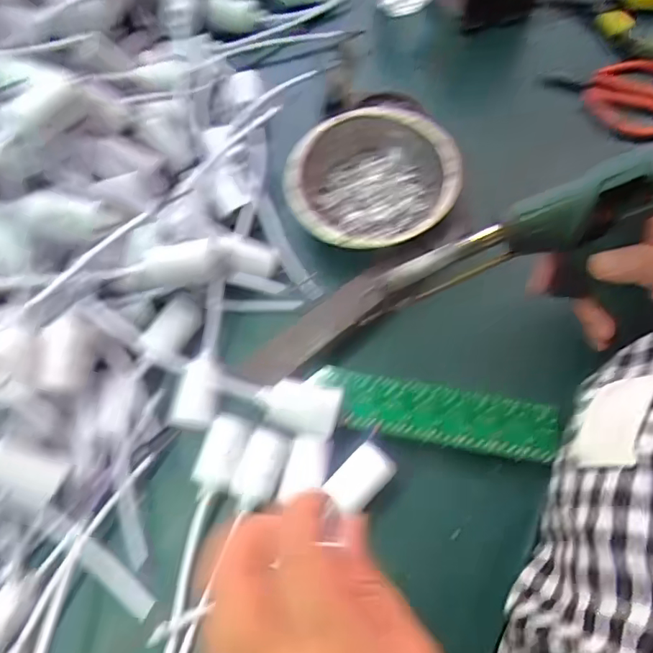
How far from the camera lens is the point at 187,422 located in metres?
0.367

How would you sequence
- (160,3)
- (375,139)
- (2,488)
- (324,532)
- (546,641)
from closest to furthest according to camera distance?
(324,532), (546,641), (2,488), (375,139), (160,3)

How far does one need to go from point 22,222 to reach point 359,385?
24.7 centimetres

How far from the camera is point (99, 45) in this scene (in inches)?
16.25

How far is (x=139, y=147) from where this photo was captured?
41.8 centimetres

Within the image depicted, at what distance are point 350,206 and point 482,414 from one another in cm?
19.2

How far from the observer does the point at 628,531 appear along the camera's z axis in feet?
0.750

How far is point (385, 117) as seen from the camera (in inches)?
16.40

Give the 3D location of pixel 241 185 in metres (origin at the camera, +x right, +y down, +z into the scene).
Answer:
(-0.071, -0.117, 0.440)

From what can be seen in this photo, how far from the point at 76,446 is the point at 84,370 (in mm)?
50

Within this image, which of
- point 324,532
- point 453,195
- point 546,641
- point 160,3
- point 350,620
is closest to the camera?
point 350,620

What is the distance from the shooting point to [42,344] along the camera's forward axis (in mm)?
333

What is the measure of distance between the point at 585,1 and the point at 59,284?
1.572ft

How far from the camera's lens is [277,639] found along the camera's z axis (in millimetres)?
171

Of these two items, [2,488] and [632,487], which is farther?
[2,488]

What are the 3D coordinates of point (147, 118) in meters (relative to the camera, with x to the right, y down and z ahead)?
(-0.147, -0.170, 0.430)

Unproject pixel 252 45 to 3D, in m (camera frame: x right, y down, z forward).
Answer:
(-0.067, -0.253, 0.475)

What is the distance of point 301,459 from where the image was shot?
34.5 centimetres

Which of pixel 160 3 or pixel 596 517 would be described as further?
pixel 160 3

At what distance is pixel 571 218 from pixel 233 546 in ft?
0.813

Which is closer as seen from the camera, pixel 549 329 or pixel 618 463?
pixel 618 463

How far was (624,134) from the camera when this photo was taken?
1.405 feet

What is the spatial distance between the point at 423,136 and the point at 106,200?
24.2 centimetres
